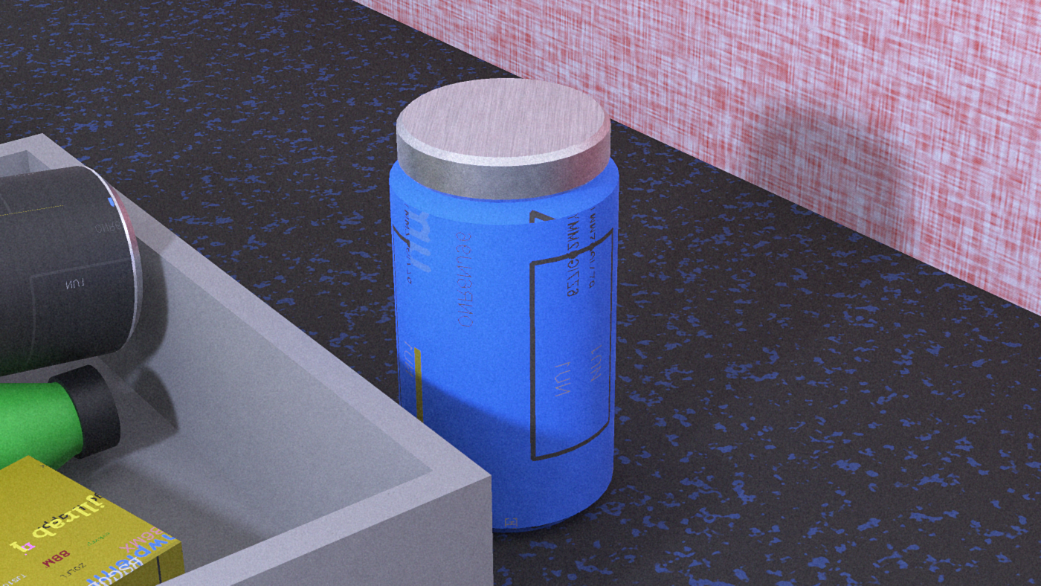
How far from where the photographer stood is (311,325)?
0.741m

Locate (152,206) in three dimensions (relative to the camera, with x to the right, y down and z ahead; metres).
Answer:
(-0.167, -0.039, 0.838)

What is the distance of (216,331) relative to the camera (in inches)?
24.07

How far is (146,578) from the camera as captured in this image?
55.2 cm

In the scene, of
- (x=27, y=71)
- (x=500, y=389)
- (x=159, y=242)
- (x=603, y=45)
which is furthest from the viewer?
(x=27, y=71)

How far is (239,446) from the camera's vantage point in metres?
0.625

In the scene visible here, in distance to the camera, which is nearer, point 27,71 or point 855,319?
point 855,319

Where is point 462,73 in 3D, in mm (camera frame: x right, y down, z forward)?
(-31, -116, 978)

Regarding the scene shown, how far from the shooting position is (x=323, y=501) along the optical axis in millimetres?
582

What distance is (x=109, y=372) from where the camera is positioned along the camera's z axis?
70.3 cm

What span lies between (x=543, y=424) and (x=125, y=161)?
0.366 metres

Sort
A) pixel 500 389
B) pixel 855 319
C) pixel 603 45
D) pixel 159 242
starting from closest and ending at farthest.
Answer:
pixel 500 389
pixel 159 242
pixel 855 319
pixel 603 45

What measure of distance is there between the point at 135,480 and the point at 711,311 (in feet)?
0.801

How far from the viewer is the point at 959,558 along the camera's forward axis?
601mm

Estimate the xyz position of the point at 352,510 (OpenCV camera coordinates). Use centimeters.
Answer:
(-4.5, 5.9, 49.8)

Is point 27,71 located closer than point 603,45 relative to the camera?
No

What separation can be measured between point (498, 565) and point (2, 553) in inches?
6.13

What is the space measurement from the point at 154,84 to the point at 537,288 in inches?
18.13

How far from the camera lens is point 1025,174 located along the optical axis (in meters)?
0.727

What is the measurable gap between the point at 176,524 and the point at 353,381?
10.1 centimetres

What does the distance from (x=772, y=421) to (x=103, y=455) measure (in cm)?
24.1

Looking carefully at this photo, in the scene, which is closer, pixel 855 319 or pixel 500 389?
pixel 500 389

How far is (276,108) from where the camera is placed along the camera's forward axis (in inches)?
36.91
